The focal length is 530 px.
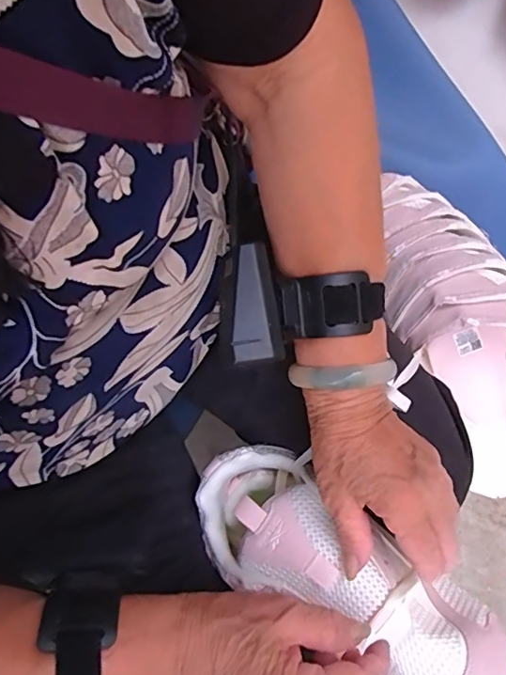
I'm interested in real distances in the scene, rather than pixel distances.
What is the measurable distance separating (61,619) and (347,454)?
0.168 m

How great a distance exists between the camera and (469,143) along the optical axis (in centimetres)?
80.8

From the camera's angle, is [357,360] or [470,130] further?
[470,130]

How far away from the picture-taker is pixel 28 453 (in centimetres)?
33.1

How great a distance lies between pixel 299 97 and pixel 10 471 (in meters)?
0.275

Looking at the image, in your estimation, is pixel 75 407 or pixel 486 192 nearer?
pixel 75 407

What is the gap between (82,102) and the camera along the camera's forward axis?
214 mm

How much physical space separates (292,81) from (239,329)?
0.129 meters

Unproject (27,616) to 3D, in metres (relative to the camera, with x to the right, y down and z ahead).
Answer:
(-0.109, 0.137, 0.267)

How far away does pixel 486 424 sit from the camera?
1.678 feet

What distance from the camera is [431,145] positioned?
817 mm

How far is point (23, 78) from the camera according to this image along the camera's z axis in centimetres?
19.4

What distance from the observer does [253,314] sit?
0.299 meters

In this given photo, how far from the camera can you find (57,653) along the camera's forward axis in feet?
0.843

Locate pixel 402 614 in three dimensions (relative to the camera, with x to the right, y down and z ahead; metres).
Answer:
(0.097, 0.178, 0.321)

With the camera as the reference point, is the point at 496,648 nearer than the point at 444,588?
Yes

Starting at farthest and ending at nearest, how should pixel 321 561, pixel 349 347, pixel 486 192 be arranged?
1. pixel 486 192
2. pixel 321 561
3. pixel 349 347

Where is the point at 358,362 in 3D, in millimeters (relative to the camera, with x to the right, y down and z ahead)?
(63, 15, 303)

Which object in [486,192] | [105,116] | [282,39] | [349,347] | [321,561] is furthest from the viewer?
[486,192]

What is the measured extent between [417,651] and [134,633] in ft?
0.570

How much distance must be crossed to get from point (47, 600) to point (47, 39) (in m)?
0.250

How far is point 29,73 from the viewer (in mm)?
194

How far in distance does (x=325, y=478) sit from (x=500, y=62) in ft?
3.037
